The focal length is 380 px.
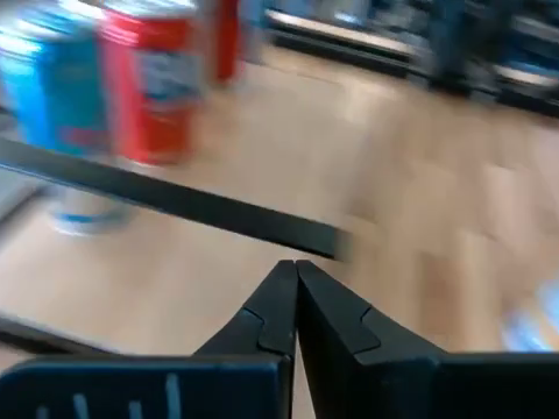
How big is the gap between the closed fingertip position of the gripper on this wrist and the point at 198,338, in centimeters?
12.7

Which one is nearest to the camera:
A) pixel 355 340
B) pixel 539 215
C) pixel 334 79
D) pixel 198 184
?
pixel 355 340

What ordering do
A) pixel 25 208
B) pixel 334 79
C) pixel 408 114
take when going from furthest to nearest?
pixel 334 79 > pixel 408 114 > pixel 25 208

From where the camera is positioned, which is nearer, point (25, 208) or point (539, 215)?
point (25, 208)

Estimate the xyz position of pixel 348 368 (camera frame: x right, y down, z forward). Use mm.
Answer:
(11, 26, 61)

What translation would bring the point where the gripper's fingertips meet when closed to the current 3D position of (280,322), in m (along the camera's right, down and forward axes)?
(-0.005, 0.000, -0.042)

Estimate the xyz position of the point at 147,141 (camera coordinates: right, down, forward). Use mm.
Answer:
(-105, -54, 295)

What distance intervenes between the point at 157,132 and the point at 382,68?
1.601 feet

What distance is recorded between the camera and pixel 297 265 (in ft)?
0.330

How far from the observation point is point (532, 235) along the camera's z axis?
0.400m

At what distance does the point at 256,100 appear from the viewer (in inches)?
16.73

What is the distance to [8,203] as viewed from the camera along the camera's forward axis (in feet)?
0.852

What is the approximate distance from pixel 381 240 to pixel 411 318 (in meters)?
0.082

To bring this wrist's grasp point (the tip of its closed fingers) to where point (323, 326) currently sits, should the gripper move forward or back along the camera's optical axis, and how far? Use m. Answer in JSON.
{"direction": "back", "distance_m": 0.035}

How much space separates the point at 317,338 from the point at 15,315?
201 millimetres

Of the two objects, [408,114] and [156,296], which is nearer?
[156,296]

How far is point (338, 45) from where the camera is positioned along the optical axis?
2.208 ft

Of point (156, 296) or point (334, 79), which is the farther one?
point (334, 79)

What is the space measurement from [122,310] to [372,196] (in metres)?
0.277

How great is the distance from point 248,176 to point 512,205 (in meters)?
0.308

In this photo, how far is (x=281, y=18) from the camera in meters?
0.729

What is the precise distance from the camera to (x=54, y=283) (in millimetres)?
221

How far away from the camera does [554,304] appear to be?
0.862ft

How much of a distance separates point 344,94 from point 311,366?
0.537 meters

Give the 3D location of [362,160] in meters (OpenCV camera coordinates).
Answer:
(0.098, -0.058, 0.453)

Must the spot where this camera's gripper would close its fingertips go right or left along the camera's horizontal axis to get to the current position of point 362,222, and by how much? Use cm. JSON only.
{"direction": "right", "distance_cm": 7.6}

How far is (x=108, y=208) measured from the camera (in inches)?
10.20
